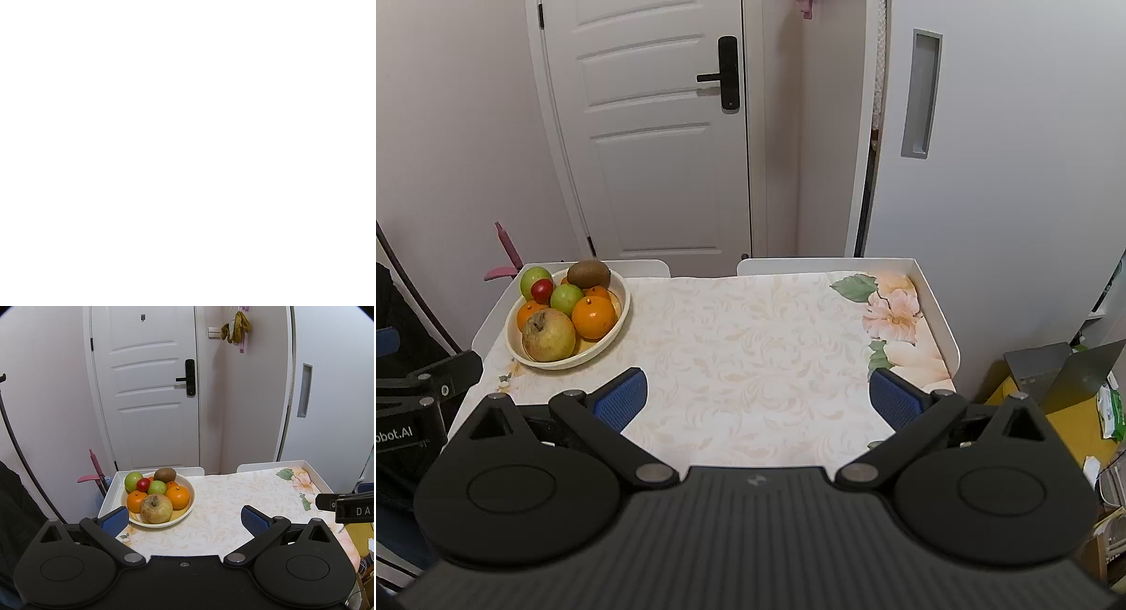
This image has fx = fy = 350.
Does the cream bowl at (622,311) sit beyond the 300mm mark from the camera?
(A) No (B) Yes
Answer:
B
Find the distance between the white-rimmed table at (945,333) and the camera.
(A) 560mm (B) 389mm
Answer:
B
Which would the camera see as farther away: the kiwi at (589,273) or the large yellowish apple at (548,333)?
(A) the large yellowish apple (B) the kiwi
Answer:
B
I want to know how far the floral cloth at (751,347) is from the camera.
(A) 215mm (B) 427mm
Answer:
B
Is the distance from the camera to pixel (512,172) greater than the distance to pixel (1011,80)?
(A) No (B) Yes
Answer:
B
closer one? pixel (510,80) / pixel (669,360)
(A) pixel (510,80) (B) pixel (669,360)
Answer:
B
